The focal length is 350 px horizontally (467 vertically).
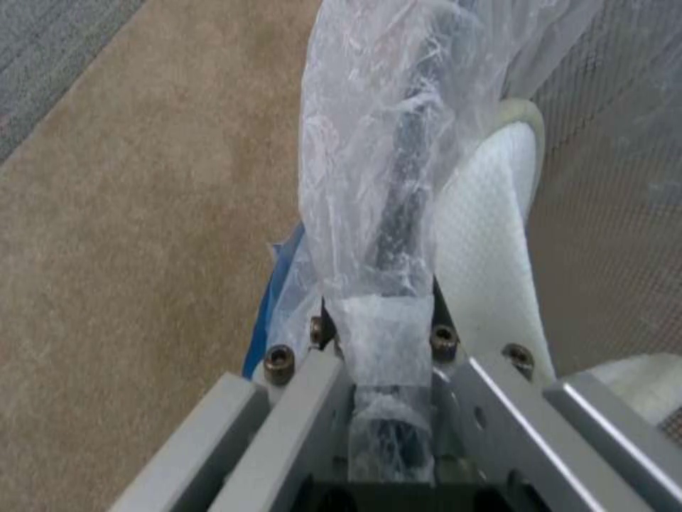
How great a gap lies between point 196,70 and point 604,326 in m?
0.537

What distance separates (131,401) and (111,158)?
9.46 inches

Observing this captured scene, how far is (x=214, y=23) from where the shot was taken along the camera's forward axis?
1.822ft

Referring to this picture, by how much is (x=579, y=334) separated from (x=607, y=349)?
15 mm

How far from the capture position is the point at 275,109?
1.619 ft

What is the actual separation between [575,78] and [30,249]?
1.640ft

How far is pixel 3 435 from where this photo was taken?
0.988 feet

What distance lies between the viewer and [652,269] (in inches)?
7.34

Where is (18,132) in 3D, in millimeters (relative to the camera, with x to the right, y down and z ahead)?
(-413, -120, 432)

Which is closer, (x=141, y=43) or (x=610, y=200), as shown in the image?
(x=610, y=200)

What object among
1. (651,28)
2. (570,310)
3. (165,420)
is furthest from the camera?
(165,420)

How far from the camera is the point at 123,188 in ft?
1.357

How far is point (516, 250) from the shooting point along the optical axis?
14.6 centimetres

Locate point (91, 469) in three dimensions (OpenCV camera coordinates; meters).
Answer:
(-0.221, 0.138, 0.299)

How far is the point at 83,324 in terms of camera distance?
346 mm

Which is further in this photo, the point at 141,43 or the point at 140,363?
the point at 141,43

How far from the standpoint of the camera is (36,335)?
33.6 centimetres

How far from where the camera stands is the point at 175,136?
0.454m

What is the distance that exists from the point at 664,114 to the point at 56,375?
1.553 feet

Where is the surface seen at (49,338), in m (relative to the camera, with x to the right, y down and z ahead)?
(-0.292, 0.059, 0.337)

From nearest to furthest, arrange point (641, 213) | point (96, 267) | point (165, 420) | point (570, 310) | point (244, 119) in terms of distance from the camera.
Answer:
point (641, 213) < point (570, 310) < point (165, 420) < point (96, 267) < point (244, 119)

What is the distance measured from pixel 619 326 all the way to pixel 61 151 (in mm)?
575

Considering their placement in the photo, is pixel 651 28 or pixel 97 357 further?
pixel 97 357
